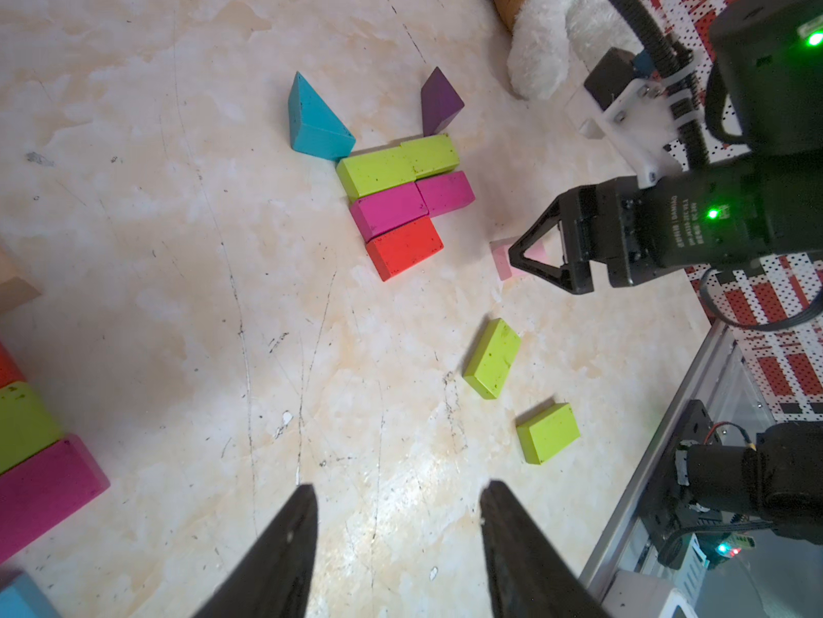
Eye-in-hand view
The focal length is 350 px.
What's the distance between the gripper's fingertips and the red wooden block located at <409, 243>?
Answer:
20.2 cm.
